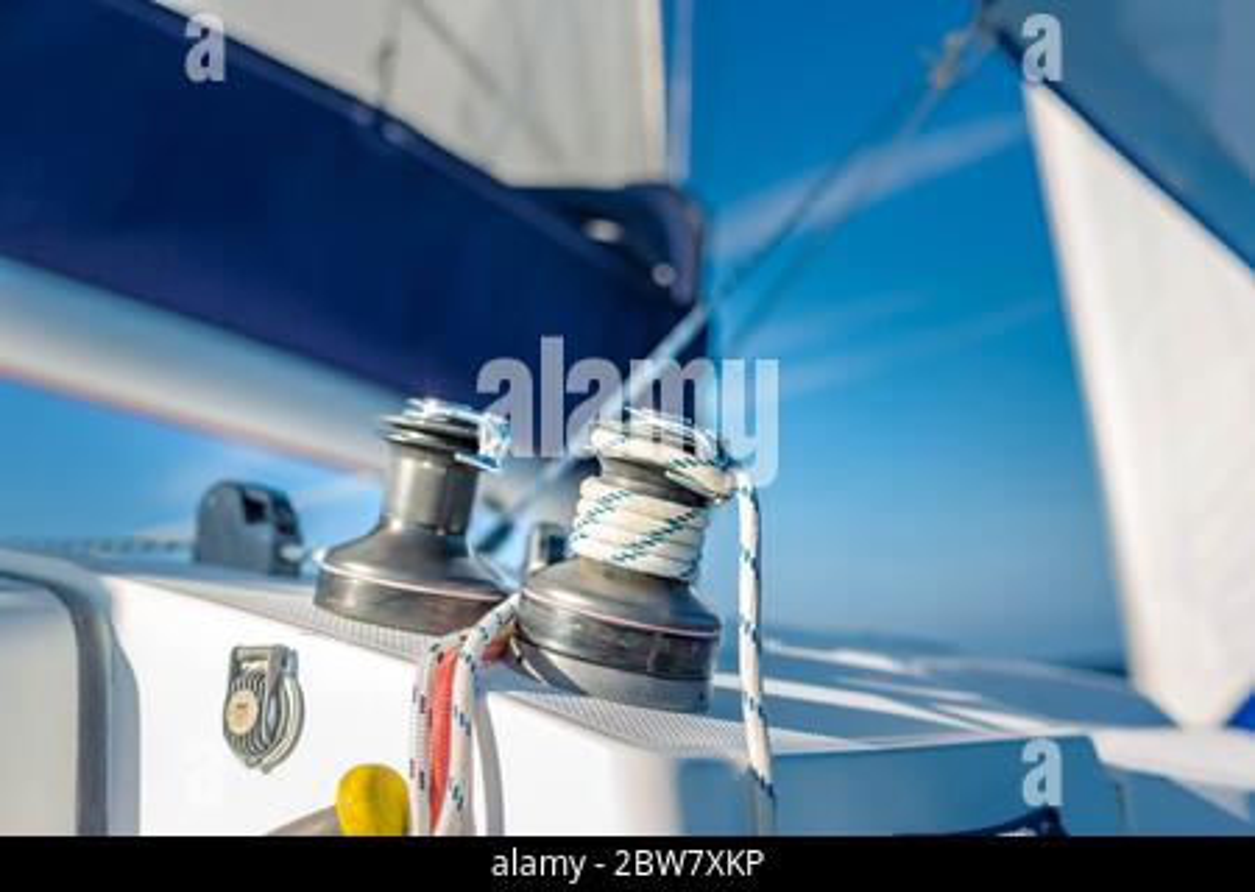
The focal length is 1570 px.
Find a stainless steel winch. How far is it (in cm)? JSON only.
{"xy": [626, 603], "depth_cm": 89.9}
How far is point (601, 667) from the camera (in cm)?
90.0
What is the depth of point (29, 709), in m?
0.969
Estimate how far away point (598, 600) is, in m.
0.899
